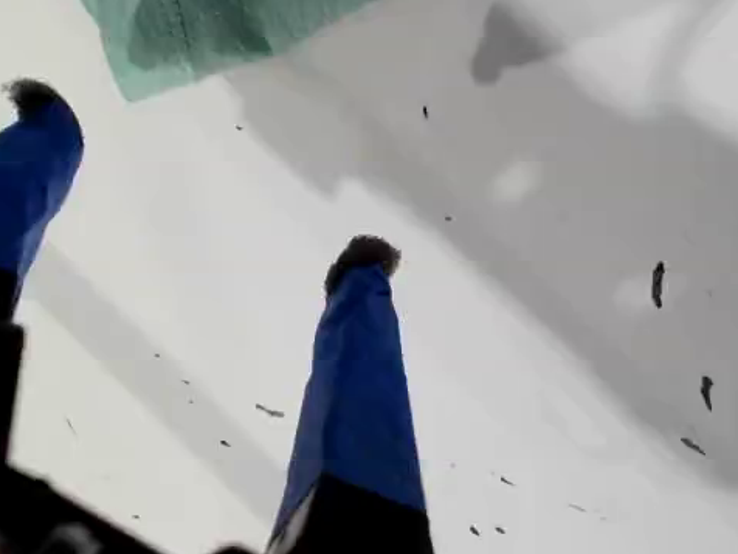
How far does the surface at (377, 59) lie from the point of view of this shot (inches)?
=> About 6.1 inches
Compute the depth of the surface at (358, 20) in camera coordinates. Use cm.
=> About 15.3 centimetres
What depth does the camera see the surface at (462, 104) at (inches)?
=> About 6.0 inches
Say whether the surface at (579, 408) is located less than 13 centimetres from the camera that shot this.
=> No
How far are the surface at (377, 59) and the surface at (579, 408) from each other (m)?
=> About 0.092 metres
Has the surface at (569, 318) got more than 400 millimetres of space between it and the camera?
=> No
